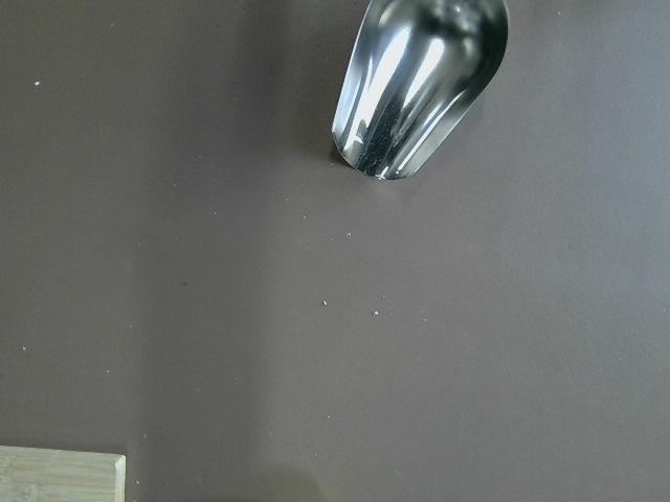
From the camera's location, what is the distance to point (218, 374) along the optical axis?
36.8 cm

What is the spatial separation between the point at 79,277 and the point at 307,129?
0.672 ft

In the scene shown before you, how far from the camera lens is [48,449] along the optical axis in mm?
369

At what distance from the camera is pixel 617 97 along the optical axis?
1.188ft

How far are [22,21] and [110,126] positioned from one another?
0.101 metres

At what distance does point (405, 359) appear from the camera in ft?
1.210

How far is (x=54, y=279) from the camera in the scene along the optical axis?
1.194 ft

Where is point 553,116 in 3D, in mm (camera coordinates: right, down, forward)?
(163, -100, 363)

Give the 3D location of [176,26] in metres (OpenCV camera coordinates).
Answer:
(-0.118, -0.165, 0.358)

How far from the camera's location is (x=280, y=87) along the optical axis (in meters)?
0.361

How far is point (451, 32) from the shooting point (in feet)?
1.095

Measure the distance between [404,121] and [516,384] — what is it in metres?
0.215

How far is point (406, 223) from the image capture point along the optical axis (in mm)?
365

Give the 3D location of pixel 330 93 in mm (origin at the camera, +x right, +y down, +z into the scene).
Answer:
(-5, -116, 361)

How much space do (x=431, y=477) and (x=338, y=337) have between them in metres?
0.131

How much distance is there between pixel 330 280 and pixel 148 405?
6.62 inches

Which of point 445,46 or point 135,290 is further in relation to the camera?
point 135,290

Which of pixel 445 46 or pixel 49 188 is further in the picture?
pixel 49 188

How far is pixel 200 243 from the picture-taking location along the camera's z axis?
1.194ft

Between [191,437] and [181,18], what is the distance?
31.6 cm
